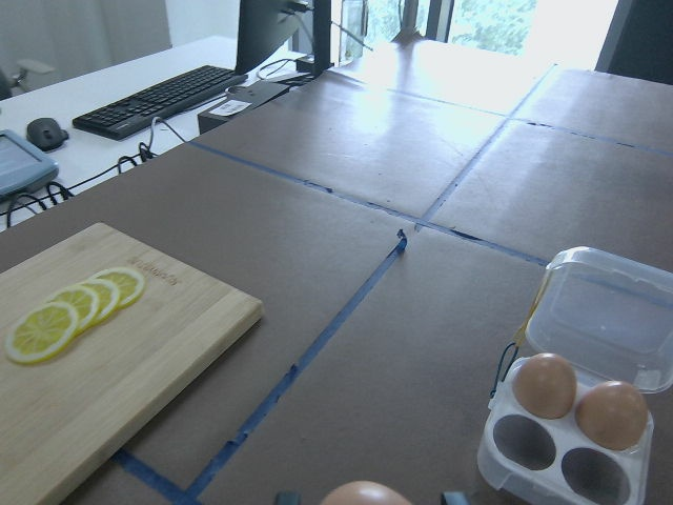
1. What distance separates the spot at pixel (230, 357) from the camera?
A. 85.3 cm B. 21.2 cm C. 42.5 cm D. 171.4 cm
C.
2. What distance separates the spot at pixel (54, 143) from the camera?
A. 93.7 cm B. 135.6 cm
A.
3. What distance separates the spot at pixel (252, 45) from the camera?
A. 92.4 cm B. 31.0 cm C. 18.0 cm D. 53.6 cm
A.
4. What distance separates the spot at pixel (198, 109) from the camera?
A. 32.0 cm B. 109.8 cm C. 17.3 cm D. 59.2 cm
B.
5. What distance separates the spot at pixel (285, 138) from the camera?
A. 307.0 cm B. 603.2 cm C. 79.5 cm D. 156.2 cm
C.
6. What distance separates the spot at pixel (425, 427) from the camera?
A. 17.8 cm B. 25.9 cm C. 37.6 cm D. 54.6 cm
C.
